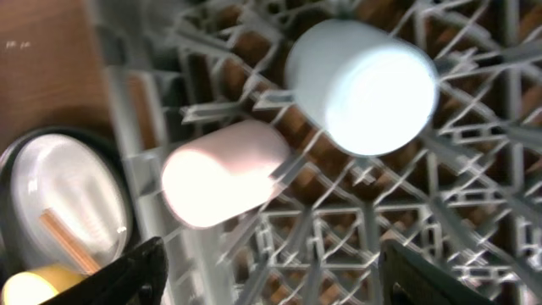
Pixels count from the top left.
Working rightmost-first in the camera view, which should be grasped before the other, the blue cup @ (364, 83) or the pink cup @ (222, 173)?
the blue cup
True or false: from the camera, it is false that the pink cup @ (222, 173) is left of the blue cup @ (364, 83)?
false
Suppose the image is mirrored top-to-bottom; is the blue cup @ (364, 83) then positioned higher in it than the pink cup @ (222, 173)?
no
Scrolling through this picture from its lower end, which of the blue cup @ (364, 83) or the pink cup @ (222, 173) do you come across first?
the pink cup
